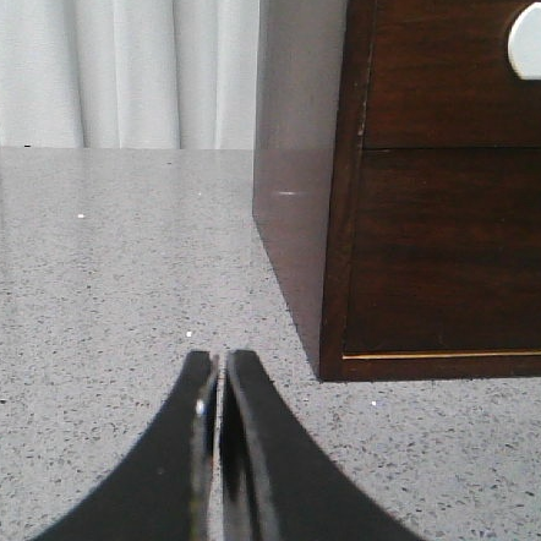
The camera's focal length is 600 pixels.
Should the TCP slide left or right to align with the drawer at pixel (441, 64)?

Right.

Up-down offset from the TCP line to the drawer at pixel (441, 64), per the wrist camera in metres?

0.045 m up.

